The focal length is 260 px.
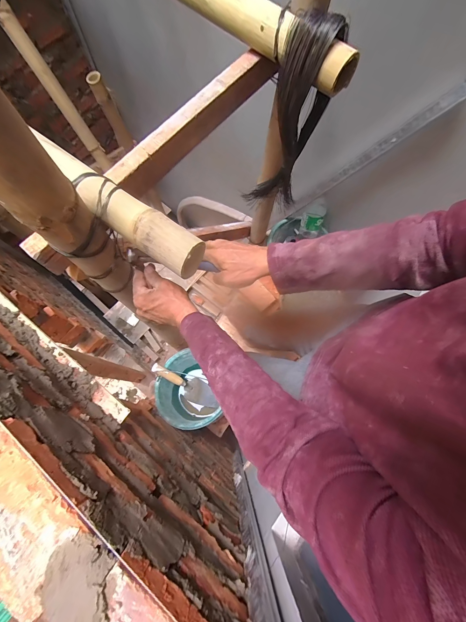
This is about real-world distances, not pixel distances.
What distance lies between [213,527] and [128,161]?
25.89 inches

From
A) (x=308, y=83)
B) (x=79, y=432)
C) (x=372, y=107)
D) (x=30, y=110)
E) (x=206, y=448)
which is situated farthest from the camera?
(x=30, y=110)

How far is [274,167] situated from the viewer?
28.98 inches

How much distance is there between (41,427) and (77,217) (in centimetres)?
29.0

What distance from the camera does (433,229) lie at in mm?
324

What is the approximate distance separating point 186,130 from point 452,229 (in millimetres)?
433

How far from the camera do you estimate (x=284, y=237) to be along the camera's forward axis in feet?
3.981

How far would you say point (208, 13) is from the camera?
499 millimetres

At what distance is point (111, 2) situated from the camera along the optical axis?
2.951ft

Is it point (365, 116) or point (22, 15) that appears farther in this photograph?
point (22, 15)

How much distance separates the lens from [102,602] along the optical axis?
25.3 centimetres

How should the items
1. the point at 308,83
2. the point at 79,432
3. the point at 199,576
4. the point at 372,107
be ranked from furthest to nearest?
the point at 372,107, the point at 308,83, the point at 79,432, the point at 199,576

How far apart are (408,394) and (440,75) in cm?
72.1

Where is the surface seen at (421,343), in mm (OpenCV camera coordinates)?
(198, 35, 282)

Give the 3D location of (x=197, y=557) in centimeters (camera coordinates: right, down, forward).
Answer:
(-5.1, 34.9, 36.6)

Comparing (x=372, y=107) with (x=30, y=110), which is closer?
(x=372, y=107)

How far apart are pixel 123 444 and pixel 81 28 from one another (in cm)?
152.5

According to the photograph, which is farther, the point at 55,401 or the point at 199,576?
the point at 55,401

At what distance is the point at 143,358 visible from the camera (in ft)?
5.500

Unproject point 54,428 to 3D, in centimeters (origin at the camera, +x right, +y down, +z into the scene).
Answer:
(-26.4, 17.4, 38.1)

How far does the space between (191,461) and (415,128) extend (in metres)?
0.987

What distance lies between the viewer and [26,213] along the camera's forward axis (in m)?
0.271

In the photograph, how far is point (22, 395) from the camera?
1.257 feet
